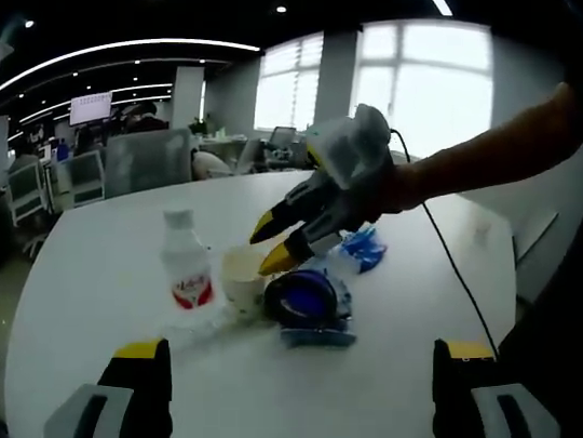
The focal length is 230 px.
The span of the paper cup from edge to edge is 5.9 cm.
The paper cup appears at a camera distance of 28.3 cm.
